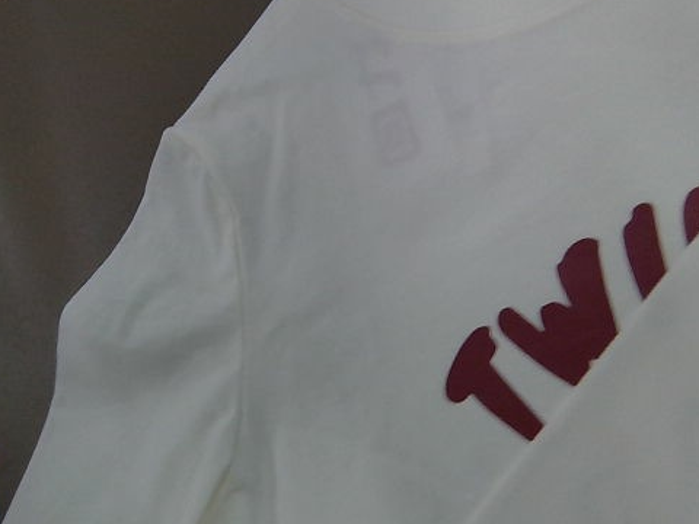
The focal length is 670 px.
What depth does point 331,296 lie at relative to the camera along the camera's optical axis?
31.1 cm

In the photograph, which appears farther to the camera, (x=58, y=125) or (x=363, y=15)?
(x=58, y=125)

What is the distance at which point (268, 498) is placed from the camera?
303 millimetres

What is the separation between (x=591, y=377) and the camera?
0.854 ft

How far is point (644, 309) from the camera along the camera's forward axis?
0.258 meters

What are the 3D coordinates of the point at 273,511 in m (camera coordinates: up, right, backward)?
(-0.113, -0.035, -0.301)

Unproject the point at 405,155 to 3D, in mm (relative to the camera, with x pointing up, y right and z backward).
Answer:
(49, 25, -311)

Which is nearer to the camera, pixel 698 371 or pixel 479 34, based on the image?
pixel 698 371

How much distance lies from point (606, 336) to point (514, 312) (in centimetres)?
3.5

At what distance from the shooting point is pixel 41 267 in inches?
15.37

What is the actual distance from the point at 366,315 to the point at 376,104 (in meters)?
0.101

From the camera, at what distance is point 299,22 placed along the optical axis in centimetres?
34.9

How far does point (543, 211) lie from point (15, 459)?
0.313 meters

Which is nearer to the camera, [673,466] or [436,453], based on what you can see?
[673,466]

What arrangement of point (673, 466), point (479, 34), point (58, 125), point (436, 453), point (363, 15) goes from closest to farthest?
point (673, 466), point (436, 453), point (479, 34), point (363, 15), point (58, 125)

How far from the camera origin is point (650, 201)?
0.872ft

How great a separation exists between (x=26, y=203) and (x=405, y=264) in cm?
25.0

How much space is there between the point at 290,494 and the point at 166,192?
17.2cm

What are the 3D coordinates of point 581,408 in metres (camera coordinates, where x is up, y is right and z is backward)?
(-0.056, 0.088, -0.260)

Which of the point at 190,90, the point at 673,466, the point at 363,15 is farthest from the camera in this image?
the point at 190,90

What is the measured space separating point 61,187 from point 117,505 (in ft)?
0.617

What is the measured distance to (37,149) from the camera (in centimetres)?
41.2

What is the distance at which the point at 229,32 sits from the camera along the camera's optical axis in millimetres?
367
